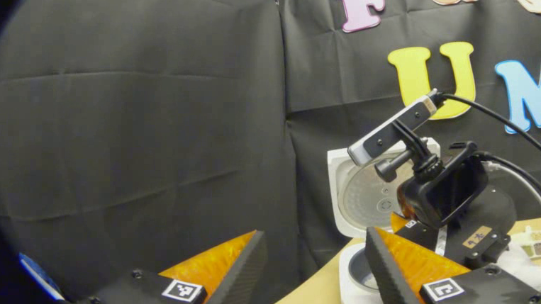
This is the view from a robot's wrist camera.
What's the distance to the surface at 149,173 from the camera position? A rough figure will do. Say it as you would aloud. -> Sixty-five centimetres
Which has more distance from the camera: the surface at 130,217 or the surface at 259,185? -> The surface at 259,185
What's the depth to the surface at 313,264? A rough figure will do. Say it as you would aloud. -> One hundred eleven centimetres
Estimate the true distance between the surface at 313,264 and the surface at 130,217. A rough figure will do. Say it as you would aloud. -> Ninety-six centimetres
